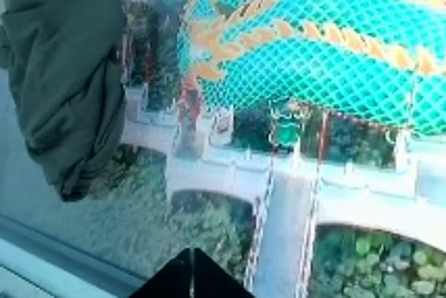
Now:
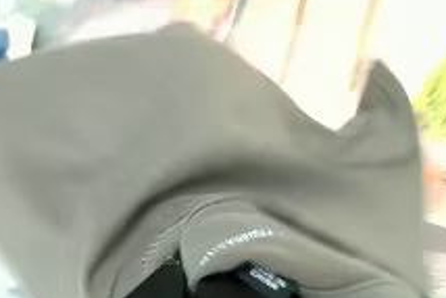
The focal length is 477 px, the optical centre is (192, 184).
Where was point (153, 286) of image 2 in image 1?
on the gripper
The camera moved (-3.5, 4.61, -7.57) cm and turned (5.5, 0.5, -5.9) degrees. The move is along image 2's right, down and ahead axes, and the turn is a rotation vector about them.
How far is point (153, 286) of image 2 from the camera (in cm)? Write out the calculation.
In image 1: it moves with the camera, so can't triangulate
Depth ≈ 15.4 cm
